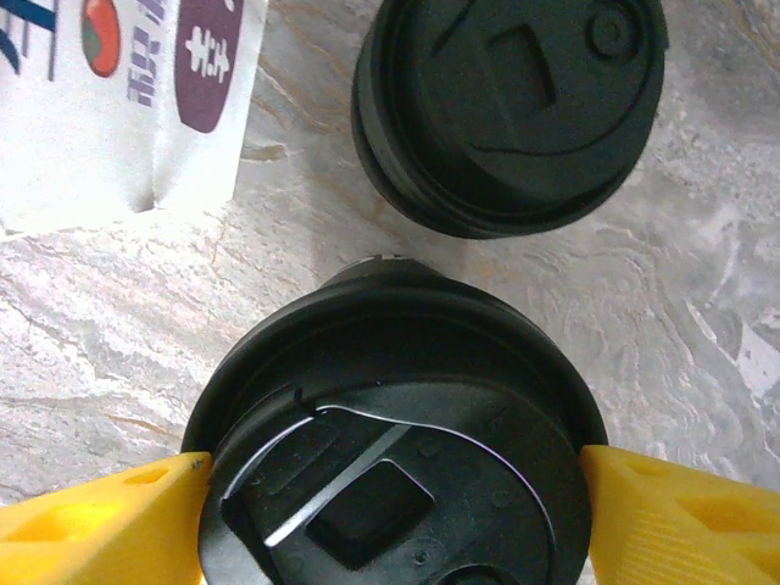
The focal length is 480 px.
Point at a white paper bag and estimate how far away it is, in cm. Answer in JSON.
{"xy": [111, 99], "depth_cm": 10.0}
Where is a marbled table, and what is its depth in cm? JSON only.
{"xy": [111, 354], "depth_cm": 20.4}
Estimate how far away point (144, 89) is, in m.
0.11
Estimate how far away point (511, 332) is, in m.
0.10
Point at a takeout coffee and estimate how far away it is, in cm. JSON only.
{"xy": [396, 489], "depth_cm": 8.6}
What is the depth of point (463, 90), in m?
0.12
